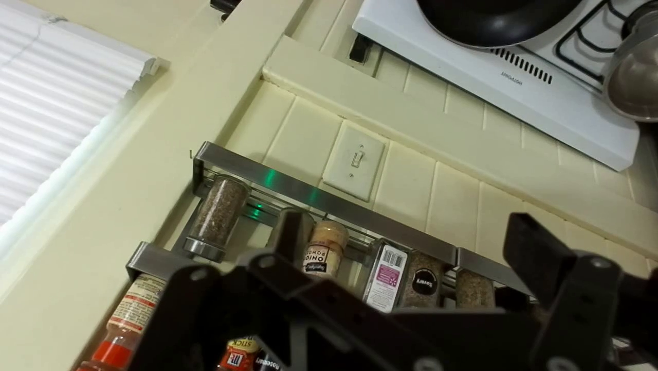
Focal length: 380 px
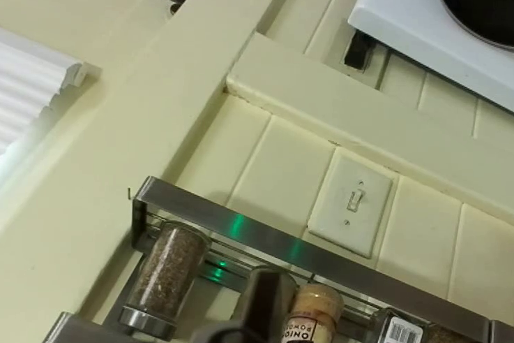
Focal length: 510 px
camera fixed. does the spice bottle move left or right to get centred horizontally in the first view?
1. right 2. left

1. right

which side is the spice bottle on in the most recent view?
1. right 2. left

2. left

